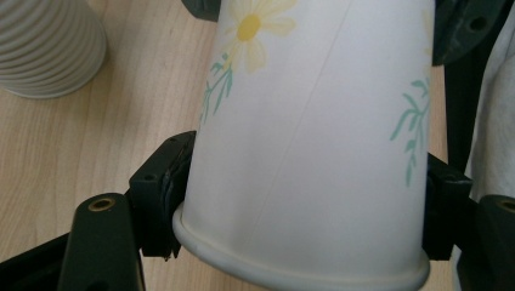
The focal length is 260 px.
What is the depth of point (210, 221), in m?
0.06
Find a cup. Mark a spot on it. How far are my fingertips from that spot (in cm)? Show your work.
Where the fingertips would meet: pixel (281, 150), depth ≈ 11.2 cm
Cup: pixel (310, 150), depth ≈ 5.6 cm
Forward = object depth - fingertip depth = 5.6 - 11.2 = -5.6 cm
Right of the fingertips ≈ 0.1 cm
Down from the fingertips ≈ -0.1 cm
Straight-line distance = √(forward² + right² + down²) = √((-5.6)² + 0.1² + (-0.1)²) = 5.6 cm
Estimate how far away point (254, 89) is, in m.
0.06
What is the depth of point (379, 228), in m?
0.06
